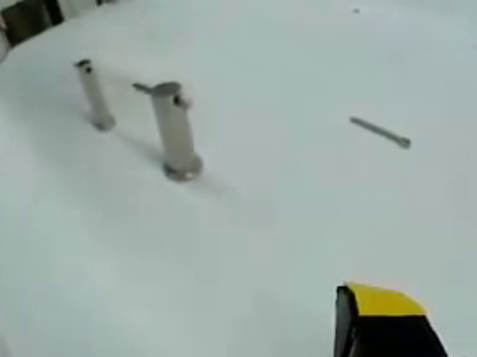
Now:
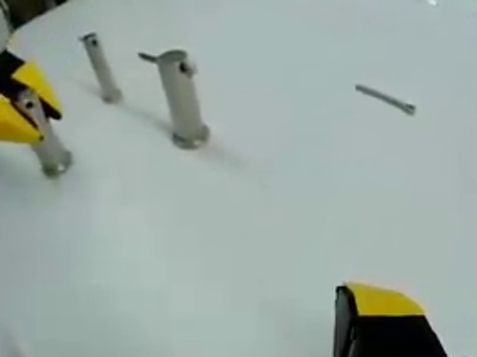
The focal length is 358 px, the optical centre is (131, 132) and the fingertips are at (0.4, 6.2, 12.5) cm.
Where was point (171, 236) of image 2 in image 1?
[160, 268]
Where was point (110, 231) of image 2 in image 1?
[99, 259]
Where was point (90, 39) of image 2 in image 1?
[84, 66]
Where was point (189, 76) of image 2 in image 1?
[183, 109]
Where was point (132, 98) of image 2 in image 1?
[124, 126]
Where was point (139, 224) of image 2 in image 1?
[128, 255]
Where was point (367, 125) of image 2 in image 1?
[360, 157]
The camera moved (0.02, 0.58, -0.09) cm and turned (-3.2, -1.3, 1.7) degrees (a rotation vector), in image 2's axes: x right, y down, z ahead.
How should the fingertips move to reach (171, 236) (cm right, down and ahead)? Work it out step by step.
In image 1: (160, 268)
Lens distortion: small
Without the rotation = (160, 268) rotated by (3.2, 1.3, -1.7) degrees = (171, 245)
Shift in y = 245 - 236 = 9 px, too small to triangulate
Depth ≈ 19.1 cm
Right of the camera ≈ 2.2 cm
Down from the camera ≈ 5.8 cm
From the fingertips = (right, down, depth) - fingertips = (2.2, 5.8, 19.1) - (0.4, 6.2, 12.5) = (1.8, -0.4, 6.6) cm
Would the fingertips close on that exact spot? no
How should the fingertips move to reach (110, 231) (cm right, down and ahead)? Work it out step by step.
In image 1: (99, 259)
Lens distortion: small
Without the rotation = (99, 259) rotated by (3.2, 1.3, -1.7) degrees = (111, 237)
Shift in y = 237 - 231 = 6 px, too small to triangulate
Depth ≈ 20.6 cm
Right of the camera ≈ -1.2 cm
Down from the camera ≈ 5.9 cm
From the fingertips = (right, down, depth) - fingertips = (-1.2, 5.9, 20.6) - (0.4, 6.2, 12.5) = (-1.6, -0.3, 8.1) cm
Would the fingertips close on that exact spot? no
